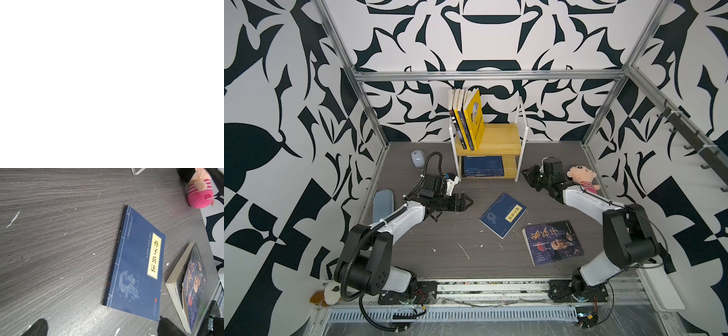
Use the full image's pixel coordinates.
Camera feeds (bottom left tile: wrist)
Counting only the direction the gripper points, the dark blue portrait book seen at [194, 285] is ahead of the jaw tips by 23.2 centimetres.
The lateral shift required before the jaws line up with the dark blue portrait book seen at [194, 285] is 26.9 centimetres to the right.
